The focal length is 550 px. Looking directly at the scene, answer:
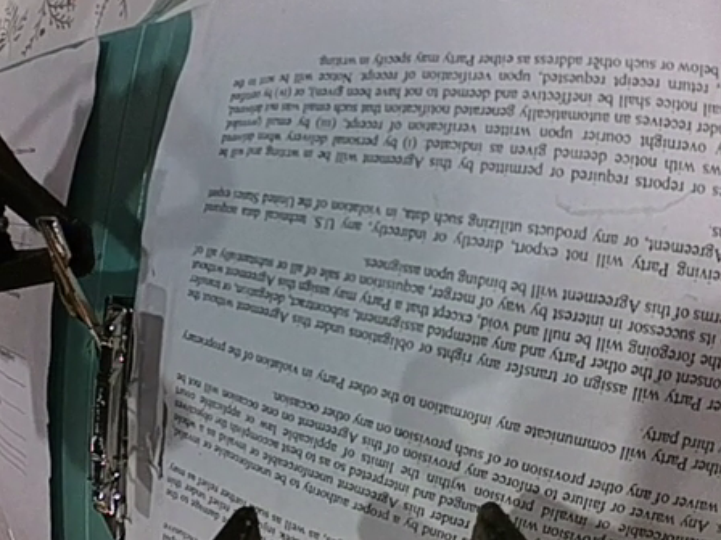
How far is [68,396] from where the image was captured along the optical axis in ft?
0.644

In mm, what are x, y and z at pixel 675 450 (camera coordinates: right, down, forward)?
(64, 38, 96)

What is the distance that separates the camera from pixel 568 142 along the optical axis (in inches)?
4.42

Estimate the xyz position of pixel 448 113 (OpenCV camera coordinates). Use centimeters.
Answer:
(2.1, -3.7, 12.6)

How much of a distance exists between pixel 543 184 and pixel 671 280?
0.035m

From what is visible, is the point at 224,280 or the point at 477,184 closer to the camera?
the point at 477,184

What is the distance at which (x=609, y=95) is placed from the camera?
109 millimetres

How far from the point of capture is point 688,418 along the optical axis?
0.314 feet

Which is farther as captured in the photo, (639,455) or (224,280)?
(224,280)

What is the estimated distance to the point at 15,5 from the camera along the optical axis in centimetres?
26.8

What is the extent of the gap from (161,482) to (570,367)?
129 millimetres

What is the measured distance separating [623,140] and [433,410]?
74mm

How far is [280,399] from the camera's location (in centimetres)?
14.1

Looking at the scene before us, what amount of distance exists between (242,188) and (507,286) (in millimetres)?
80

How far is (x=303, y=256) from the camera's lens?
5.56 inches

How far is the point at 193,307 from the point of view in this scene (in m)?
0.157

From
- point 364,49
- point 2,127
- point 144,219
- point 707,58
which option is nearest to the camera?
point 707,58
